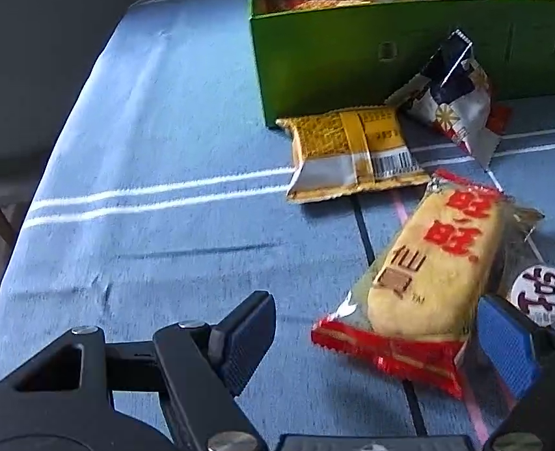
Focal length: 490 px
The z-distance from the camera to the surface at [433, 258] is 14.8 cm.
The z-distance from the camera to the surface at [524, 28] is 23.3 cm.
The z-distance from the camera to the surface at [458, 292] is 13.9 cm.
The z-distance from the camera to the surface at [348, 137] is 23.5 cm.
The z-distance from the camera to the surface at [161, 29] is 40.0 cm.
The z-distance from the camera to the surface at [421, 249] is 15.2 cm.
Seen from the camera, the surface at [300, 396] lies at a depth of 16.4 cm.
